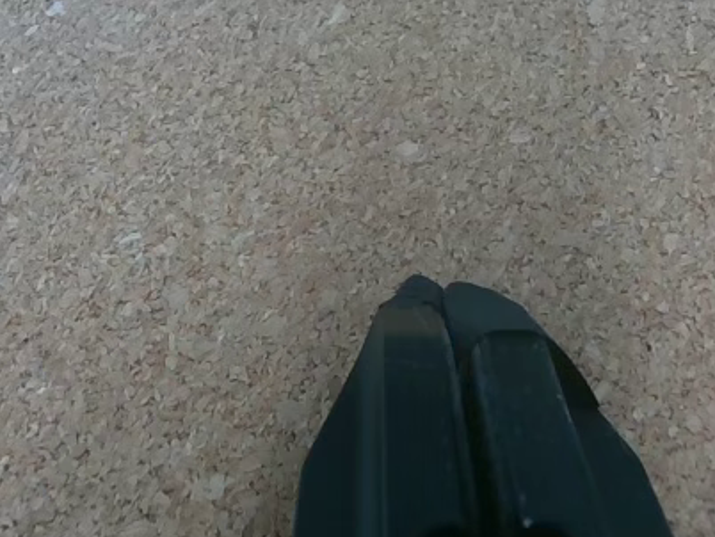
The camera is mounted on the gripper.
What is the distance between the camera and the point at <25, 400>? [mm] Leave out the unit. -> 108
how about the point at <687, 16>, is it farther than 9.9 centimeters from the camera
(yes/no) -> Yes
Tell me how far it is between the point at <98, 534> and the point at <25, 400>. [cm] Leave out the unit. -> 2.5
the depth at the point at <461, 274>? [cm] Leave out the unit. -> 10.7
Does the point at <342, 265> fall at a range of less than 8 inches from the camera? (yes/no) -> Yes
